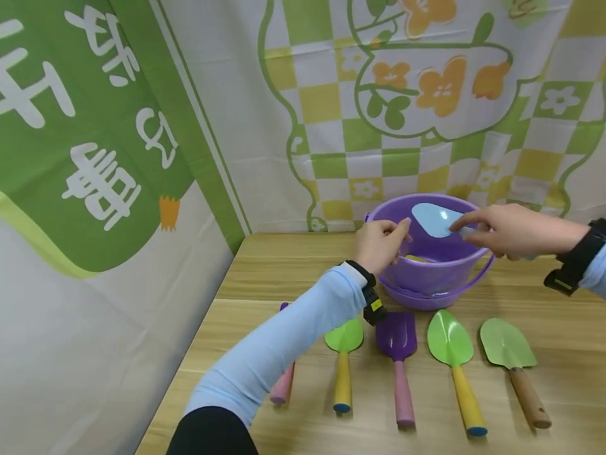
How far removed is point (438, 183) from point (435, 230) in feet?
0.847

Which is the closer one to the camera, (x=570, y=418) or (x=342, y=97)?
(x=570, y=418)

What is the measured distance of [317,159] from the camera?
0.650 m

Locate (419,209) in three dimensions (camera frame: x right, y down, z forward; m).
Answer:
(0.192, -0.034, 0.500)

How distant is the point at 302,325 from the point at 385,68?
1.540 feet

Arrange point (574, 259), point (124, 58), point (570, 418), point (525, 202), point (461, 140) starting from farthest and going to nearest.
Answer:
point (525, 202) → point (461, 140) → point (124, 58) → point (570, 418) → point (574, 259)

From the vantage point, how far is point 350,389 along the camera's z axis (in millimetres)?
485

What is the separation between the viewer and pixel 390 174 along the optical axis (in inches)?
25.34

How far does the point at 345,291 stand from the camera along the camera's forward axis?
379 mm

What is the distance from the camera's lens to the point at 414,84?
0.509 m

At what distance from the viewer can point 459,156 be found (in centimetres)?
62.3

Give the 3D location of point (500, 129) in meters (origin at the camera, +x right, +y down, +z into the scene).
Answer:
(0.370, -0.204, 0.562)

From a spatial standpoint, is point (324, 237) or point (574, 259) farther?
point (324, 237)

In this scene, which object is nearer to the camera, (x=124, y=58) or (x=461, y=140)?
(x=124, y=58)

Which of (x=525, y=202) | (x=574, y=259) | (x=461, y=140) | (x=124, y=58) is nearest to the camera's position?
(x=574, y=259)

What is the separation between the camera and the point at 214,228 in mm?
759

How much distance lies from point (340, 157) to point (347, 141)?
0.135 feet

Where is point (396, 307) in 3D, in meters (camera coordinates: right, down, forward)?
(0.181, 0.171, 0.593)

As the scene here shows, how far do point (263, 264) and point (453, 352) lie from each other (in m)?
0.443

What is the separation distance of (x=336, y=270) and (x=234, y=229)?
48.3 cm

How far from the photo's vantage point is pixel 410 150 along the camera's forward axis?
597 mm

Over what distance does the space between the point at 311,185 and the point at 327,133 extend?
144 mm

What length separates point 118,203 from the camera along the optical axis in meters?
0.491
